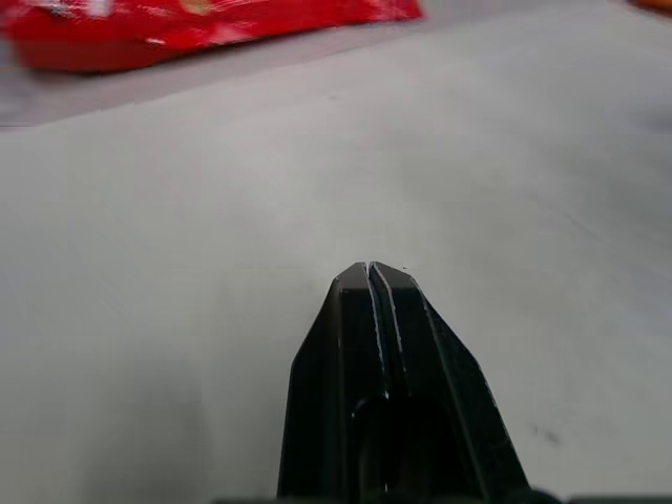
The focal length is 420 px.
How far is the point at (340, 76) from the point at (480, 186), in inches? Roughly is fine.

5 inches

Can you tell how far the point at (480, 186) is from the camera, in inches? Roughly is fine.

7 inches

Is the point at (145, 20) in front of the point at (212, 486), as seen from the camera? (Y/N)

N

In this picture, how far from the camera is the point at (332, 67), in inches? Roughly is fine.

11 inches

is the point at (340, 76) behind the point at (600, 285) depth-wise
(Y/N)

Y

what depth is the point at (313, 180) at
(in inches) Roughly is fine.

7 inches

Please give distance of the point at (212, 486) from the point at (145, 20). (in inches) Roughly is fine.

9 inches

